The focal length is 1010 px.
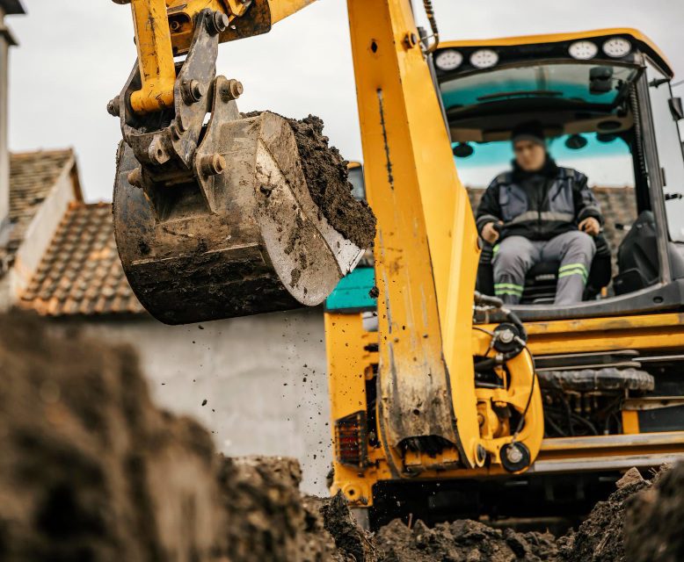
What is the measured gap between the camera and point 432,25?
4.54 metres

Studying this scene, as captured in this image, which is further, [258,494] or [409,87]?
[409,87]

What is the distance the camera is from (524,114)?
6.40 m

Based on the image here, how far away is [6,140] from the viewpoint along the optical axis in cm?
1511

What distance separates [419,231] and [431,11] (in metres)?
1.04

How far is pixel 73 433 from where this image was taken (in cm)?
127

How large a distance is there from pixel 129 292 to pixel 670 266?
8.65m

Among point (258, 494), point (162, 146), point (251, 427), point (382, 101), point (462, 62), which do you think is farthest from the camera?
point (251, 427)

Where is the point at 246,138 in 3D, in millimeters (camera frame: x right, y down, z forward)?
(-305, -457, 3225)

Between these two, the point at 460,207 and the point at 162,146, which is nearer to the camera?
the point at 162,146

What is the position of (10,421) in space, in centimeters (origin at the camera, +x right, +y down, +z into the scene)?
(-41, 18, 126)

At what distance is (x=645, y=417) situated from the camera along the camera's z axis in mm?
5035

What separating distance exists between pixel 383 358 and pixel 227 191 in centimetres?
145

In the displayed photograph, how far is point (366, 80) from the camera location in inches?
170

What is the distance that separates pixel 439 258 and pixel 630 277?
1722 mm

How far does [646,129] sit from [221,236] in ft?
10.9

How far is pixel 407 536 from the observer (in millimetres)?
4480

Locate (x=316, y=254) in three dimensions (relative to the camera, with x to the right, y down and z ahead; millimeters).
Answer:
(-88, -91, 3432)

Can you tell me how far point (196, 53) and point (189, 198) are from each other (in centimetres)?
47

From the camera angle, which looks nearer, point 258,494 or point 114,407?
point 114,407

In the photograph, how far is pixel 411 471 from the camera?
4.51 metres

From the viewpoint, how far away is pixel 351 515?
369cm

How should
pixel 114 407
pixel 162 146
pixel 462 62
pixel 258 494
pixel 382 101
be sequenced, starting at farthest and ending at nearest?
pixel 462 62 → pixel 382 101 → pixel 162 146 → pixel 258 494 → pixel 114 407
